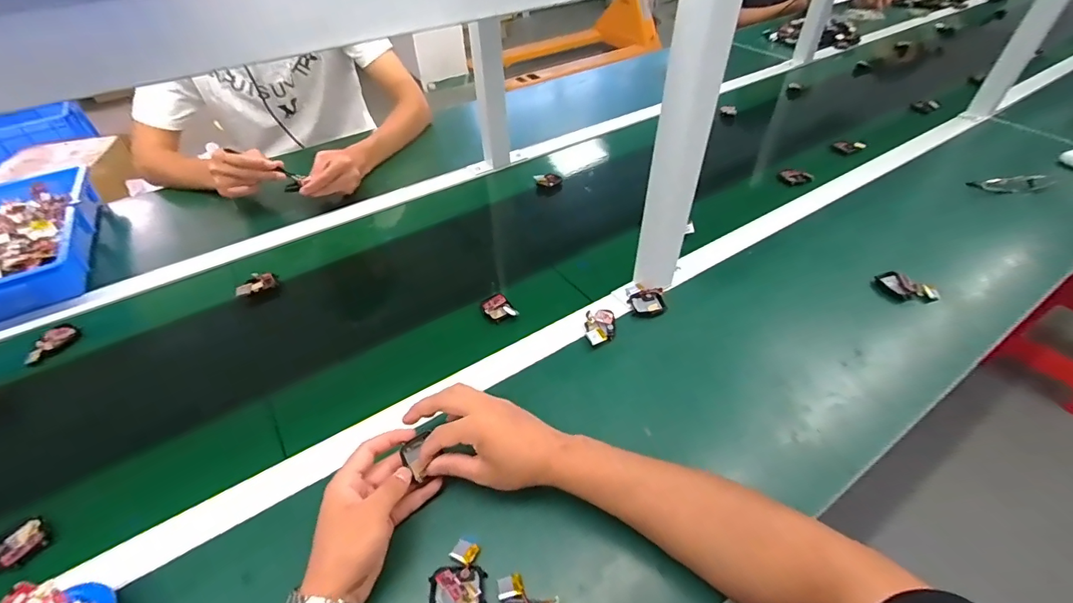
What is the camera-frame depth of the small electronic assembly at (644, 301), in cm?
61.7
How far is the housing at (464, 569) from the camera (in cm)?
39.4
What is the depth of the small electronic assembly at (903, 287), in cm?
62.2
